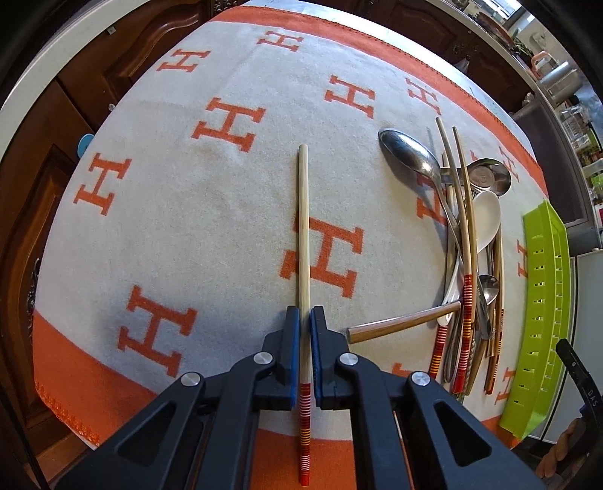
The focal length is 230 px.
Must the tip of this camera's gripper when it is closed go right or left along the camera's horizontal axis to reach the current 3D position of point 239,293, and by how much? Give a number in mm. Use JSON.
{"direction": "left", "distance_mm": 34}

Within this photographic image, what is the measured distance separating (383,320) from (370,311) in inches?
0.41

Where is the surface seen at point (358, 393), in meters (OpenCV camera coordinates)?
(0.018, 0.042, 0.060)

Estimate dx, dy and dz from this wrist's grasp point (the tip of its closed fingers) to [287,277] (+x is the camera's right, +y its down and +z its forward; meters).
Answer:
(-0.007, -0.022, 0.003)

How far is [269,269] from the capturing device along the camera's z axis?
133mm

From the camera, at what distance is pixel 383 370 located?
0.14 m

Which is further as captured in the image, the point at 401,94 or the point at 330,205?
the point at 401,94

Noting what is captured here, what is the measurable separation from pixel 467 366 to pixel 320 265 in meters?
0.15

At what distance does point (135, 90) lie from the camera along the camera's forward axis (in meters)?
0.14

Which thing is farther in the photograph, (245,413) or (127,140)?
(127,140)

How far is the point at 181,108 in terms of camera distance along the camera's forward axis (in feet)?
0.46

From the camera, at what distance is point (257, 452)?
0.11m

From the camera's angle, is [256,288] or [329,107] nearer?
[256,288]

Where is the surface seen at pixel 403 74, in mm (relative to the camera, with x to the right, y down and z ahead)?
(128, -225, 199)

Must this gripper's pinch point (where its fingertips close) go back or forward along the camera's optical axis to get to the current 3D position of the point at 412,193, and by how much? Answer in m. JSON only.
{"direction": "forward", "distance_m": 0.032}

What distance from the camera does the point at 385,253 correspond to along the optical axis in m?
0.15

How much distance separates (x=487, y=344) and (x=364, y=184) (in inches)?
7.44

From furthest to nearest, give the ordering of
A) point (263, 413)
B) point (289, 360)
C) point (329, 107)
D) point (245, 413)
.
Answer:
point (329, 107), point (263, 413), point (289, 360), point (245, 413)

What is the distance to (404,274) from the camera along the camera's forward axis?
0.488ft

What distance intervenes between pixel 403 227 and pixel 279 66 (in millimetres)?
184

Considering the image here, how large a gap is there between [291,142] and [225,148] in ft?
0.15

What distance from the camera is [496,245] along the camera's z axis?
166 mm

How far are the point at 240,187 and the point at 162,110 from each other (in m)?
0.11

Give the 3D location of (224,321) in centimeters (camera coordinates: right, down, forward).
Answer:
(-4.3, 3.7, 12.3)

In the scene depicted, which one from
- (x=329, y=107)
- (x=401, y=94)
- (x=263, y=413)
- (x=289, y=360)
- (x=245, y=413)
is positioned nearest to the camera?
(x=245, y=413)

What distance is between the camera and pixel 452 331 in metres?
0.15

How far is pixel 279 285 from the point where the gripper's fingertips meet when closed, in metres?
0.02
